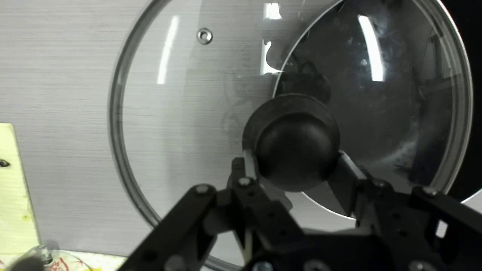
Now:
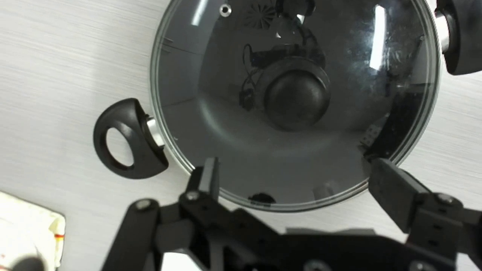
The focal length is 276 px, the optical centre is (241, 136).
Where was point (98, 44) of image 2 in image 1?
[193, 115]
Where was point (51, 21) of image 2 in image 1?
[150, 106]
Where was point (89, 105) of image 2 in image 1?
[193, 167]
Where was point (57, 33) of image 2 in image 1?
[157, 114]
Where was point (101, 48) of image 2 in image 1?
[196, 117]
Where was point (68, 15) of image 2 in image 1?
[164, 97]
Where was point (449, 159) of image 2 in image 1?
out of view
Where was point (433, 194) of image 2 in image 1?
on the gripper
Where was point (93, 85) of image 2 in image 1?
[193, 149]
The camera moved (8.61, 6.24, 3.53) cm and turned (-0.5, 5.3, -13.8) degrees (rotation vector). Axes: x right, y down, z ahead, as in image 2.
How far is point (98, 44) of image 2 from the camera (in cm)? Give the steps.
Same point in image 1: (193, 115)
Lens distortion: small
Without the rotation = (193, 115) rotated by (0.5, -5.3, 13.8) degrees = (173, 98)
Shift in x = 173 − 98 = 75 px
Pixels from centre = 173 − 241 = -68 px
Depth = (focal length × move right − pixels from centre × move ahead) ÷ shift = (276 × 8.61 − (-68) × 3.53) ÷ 75 = (2376.36 − (-240.04)) ÷ 75 = 2616.4 ÷ 75 = 34.9 cm
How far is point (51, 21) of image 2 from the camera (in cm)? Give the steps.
Same point in image 1: (150, 106)
Lens distortion: small
Without the rotation = (150, 106) rotated by (0.5, -5.3, 13.8) degrees = (131, 78)
Shift in x = 131 − 51 = 80 px
Pixels from centre = 131 − 241 = -110 px
Depth = (focal length × move right − pixels from centre × move ahead) ÷ shift = (276 × 8.61 − (-110) × 3.53) ÷ 80 = (2376.36 − (-388.3)) ÷ 80 = 2764.66 ÷ 80 = 34.6 cm
